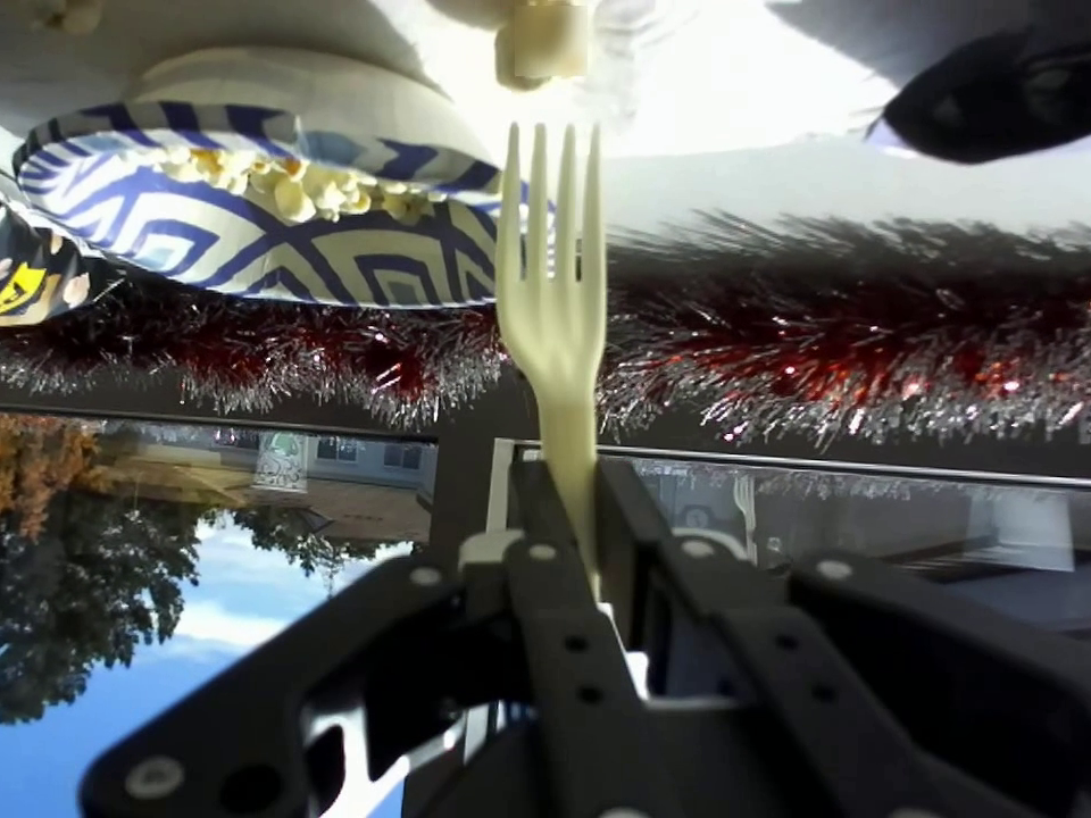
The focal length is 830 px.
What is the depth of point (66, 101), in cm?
24.4
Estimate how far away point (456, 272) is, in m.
0.269
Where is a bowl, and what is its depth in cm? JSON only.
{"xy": [330, 98], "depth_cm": 17.6}
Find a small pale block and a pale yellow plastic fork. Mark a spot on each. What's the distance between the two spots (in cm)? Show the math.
Small pale block: at (550, 44), depth: about 16.8 cm
Pale yellow plastic fork: at (559, 308), depth: about 16.7 cm
Gap across the image: about 5.3 cm
Depth gap = 16.8 - 16.7 = 0.1 cm
Distance = sqrt(gap across the image^2 + depth gap^2) = sqrt(5.3^2 + 0.1^2) = 5.3 cm
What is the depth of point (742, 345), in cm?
36.6
